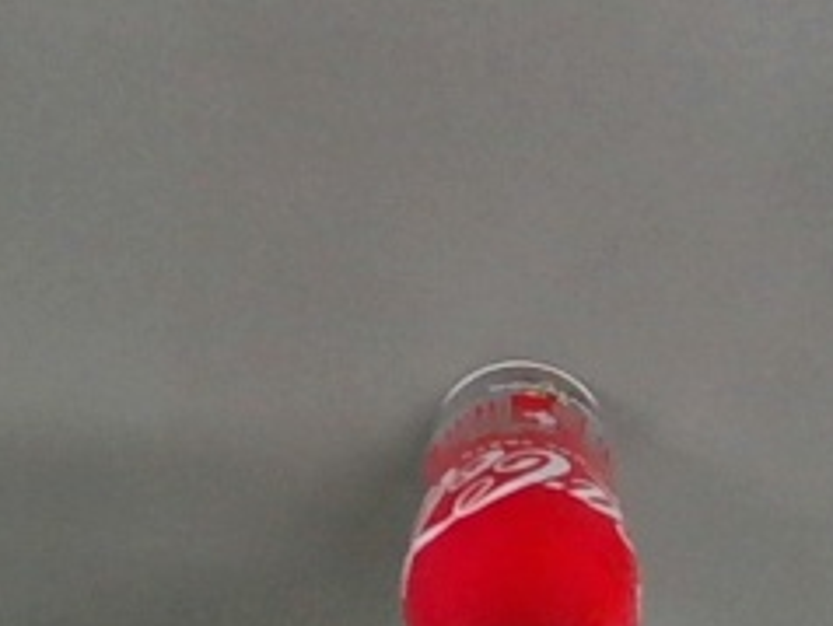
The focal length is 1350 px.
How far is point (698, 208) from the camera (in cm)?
38.7
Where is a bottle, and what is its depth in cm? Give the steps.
Pixel: (523, 561)
Edges: (404, 613), (638, 613)
Size in the image = 638 - 404 = 234 px
Physical size: about 4.8 cm
Distance from the camera = focal length * physical size / size in the image = 1350 * 4.8 / 234 = 27.7 cm
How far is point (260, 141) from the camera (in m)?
0.39
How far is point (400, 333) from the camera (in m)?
0.40
